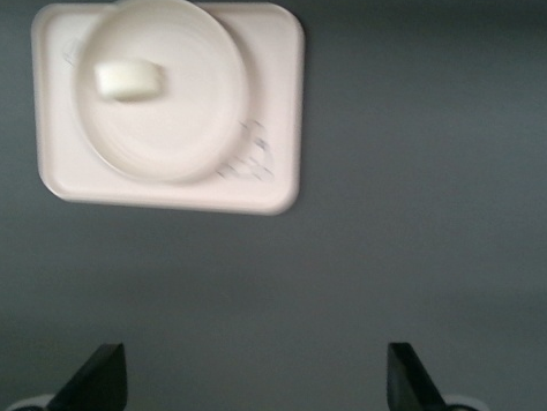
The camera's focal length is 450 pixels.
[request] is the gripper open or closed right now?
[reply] it's open
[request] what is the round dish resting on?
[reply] the round dish is resting on a white rectangular tray.
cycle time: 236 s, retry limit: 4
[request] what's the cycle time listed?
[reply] 236 s
[request] Depth of the spot seen at (127,82) from the viewer? No need to be exact.
[reply] Relative to the camera, the spot seen at (127,82) sits at a depth of 48 centimetres.
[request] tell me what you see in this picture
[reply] a small white block sits in a round white dish on a white tray with rounded corners, on a plain dark grey surface, with two black gripper fingers at the bottom edge.
